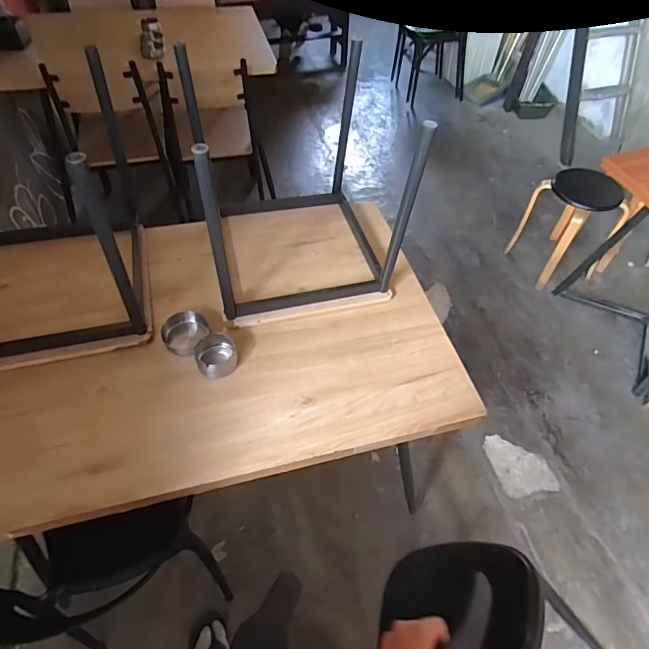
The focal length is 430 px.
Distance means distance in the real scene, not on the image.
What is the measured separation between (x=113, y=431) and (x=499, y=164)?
261.7 cm

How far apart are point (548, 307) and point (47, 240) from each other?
200.0cm

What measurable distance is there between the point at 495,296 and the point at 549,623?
1267 mm

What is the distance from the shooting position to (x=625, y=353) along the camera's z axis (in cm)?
182.5

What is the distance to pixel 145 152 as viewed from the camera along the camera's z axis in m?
2.081

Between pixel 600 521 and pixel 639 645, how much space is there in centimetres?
33.5

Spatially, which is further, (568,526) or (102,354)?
(568,526)

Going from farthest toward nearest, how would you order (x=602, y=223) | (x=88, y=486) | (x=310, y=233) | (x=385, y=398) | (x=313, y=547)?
(x=602, y=223)
(x=313, y=547)
(x=310, y=233)
(x=385, y=398)
(x=88, y=486)

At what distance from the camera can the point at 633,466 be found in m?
1.545

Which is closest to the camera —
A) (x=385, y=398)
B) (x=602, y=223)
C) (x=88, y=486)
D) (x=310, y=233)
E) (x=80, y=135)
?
(x=88, y=486)

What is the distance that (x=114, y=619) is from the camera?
1227 mm

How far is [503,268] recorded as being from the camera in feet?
7.389

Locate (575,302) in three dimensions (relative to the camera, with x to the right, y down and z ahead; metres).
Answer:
(1.182, -0.103, 2.011)

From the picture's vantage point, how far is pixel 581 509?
1468 millimetres

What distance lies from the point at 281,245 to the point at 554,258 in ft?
4.634

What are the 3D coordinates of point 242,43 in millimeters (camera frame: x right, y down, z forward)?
(-366, -1257, 1909)

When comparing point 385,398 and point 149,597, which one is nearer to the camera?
point 385,398

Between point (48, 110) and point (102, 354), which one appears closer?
point (102, 354)

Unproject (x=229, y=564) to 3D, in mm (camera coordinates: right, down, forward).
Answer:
(-300, 759, 1349)

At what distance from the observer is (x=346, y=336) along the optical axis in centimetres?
95.4

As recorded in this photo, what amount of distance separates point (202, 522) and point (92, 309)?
827 mm

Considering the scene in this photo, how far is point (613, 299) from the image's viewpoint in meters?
2.073

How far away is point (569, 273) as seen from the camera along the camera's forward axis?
2044 millimetres
